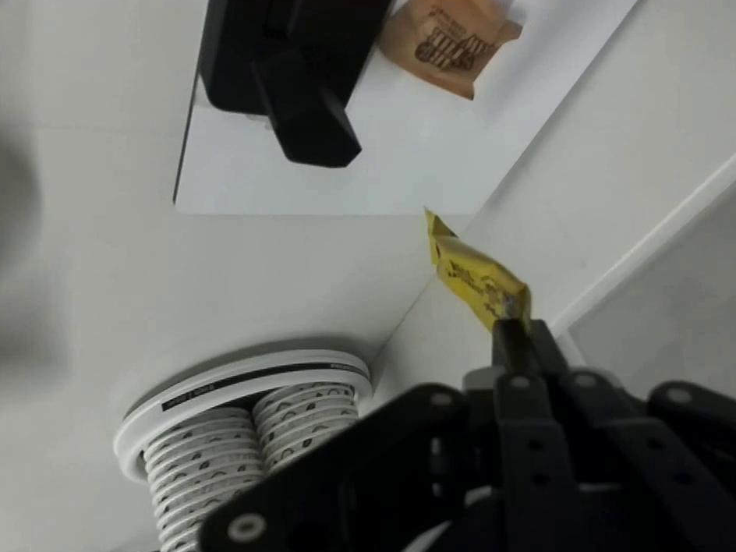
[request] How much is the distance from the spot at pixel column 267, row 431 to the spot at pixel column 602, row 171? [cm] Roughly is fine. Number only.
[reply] 32
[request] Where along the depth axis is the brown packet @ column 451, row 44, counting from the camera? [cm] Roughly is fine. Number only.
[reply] 25
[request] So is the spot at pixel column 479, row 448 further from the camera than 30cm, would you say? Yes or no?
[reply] no
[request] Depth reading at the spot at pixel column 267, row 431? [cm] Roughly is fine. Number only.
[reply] 47
